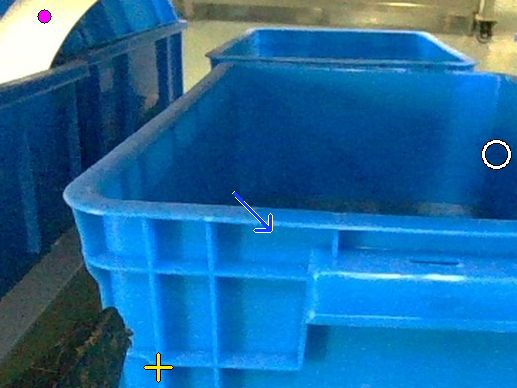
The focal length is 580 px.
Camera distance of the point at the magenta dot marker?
593 mm
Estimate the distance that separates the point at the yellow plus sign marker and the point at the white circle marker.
456 mm
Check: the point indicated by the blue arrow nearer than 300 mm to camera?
Yep
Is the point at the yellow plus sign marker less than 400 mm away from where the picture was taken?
Yep
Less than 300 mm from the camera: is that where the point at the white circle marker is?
Nope
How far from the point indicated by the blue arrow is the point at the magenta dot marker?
457 mm
